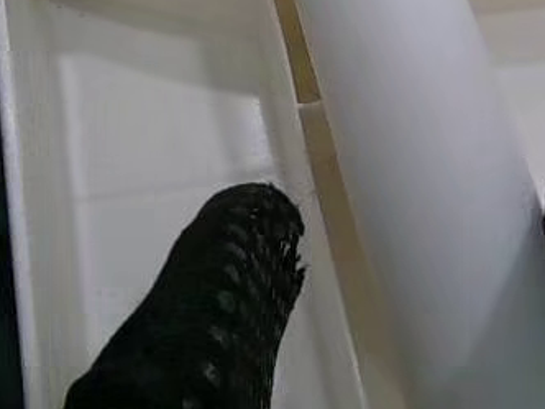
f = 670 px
What is the distance between the camera and point [511, 160]?
Options: 7cm | 9cm

9cm

Tell me the distance between the camera and point [490, 122].
Options: 4cm | 2cm | 1cm | 9cm

9cm

how far away is point [350, 128] from the camera in this shot
Options: 10cm | 22cm

10cm

What's the depth of point [74, 53] in this frame?
Options: 16cm | 63cm | 32cm | 8cm

16cm

I need to know: is point [463, 68] nearer the camera than point [209, 25] is?
Options: No | Yes

Yes

